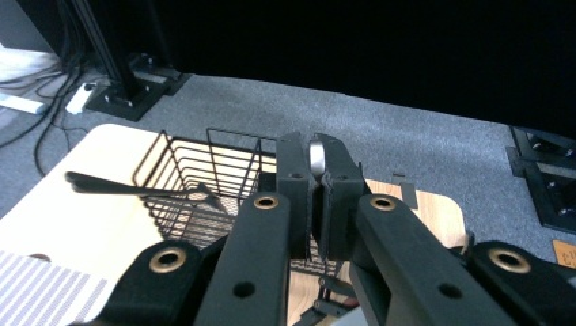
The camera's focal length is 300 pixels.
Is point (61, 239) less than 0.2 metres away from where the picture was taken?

no

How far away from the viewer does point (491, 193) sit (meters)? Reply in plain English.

The depth of point (491, 193) is 1.24 metres.

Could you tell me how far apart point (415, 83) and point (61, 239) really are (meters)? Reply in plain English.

The distance separating point (415, 83) and point (61, 239) is roughly 1.05 metres.

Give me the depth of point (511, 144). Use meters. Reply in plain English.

The depth of point (511, 144) is 1.43 metres.

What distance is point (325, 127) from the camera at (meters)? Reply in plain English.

Point (325, 127) is at a depth of 1.48 metres.

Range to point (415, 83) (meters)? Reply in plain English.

In camera coordinates, point (415, 83) has a depth of 1.03 metres.

